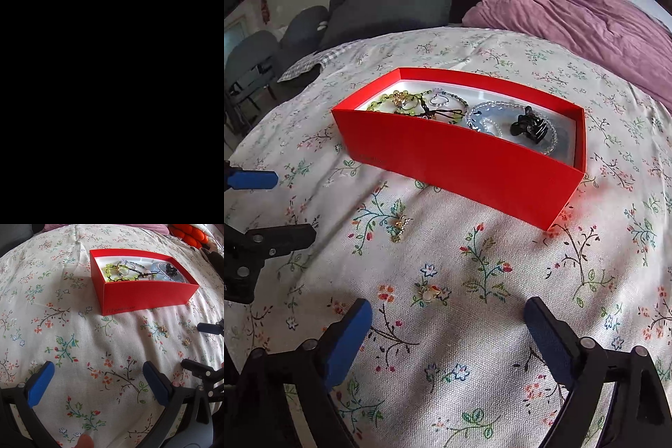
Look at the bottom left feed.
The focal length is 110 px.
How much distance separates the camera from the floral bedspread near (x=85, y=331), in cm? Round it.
Around 13 cm.
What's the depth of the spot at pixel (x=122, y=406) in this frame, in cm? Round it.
Around 10 cm.
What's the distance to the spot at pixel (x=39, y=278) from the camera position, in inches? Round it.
Around 6 in.
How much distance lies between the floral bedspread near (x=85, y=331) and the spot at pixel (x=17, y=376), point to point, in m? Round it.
Around 0.11 m.
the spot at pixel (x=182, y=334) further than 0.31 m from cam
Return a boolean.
False
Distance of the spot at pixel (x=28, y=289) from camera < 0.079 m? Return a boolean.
False
